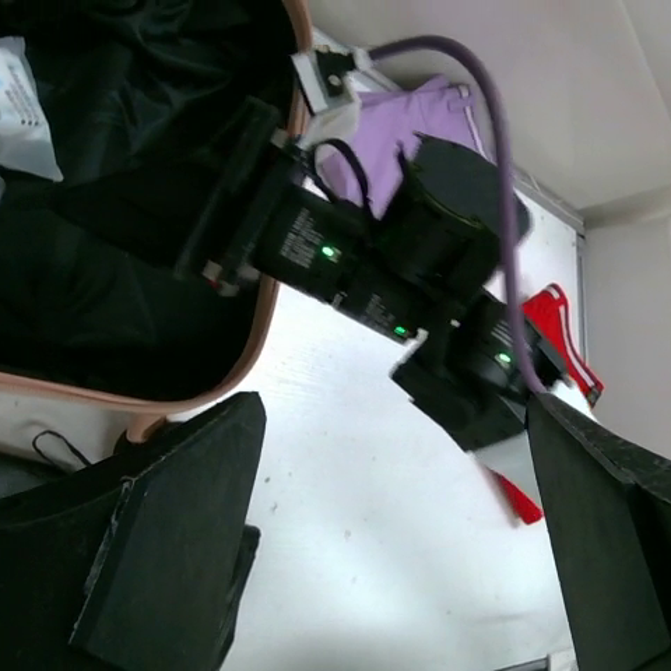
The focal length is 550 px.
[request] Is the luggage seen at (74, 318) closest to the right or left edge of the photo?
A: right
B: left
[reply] B: left
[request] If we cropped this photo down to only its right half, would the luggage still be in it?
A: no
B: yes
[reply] A: no
